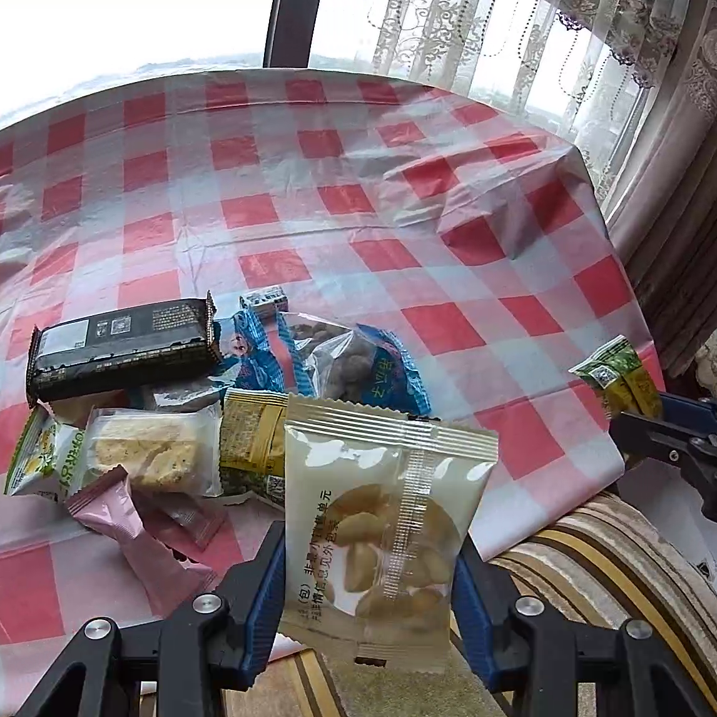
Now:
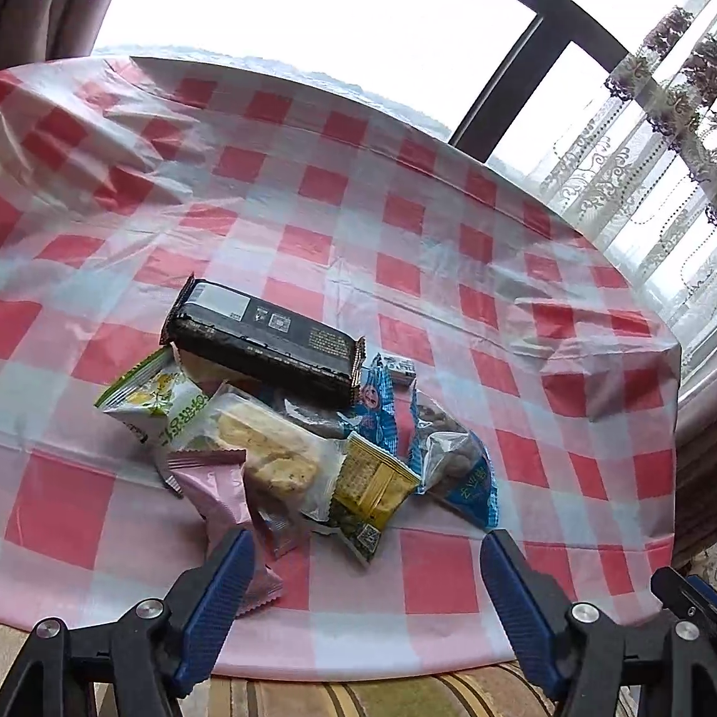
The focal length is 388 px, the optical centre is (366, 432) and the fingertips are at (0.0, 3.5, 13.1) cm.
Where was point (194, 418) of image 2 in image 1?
[79, 457]
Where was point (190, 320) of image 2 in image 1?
[42, 373]
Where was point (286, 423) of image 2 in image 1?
[155, 417]
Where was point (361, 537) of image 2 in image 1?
[270, 491]
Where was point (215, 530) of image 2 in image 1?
[126, 552]
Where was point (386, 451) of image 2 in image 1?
[270, 390]
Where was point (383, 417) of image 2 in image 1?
[260, 357]
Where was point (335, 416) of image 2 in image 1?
[206, 382]
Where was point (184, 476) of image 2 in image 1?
[84, 516]
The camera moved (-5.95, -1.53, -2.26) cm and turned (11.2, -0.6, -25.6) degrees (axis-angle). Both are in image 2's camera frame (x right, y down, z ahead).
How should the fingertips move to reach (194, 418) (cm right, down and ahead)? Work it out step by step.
Same point in image 1: (79, 457)
Lens distortion: too large to triangulate
Estimated depth ~ 19.0 cm
Right of the camera ~ -9.1 cm
Down from the camera ~ -0.8 cm
From the fingertips = (right, down, depth) - fingertips = (-9.1, -0.8, 19.0) - (0.0, 3.5, 13.1) = (-9.1, -4.3, 5.9) cm
Would closing now pinch that exact spot? no
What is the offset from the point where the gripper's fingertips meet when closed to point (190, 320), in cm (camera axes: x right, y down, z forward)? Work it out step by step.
Same point in image 1: (42, 373)
Lens distortion: too large to triangulate
Estimated depth ~ 20.3 cm
Right of the camera ~ -10.3 cm
Down from the camera ~ -6.6 cm
From the fingertips = (right, down, depth) - fingertips = (-10.3, -6.6, 20.3) - (0.0, 3.5, 13.1) = (-10.3, -10.1, 7.2) cm
Would closing now pinch that exact spot? no
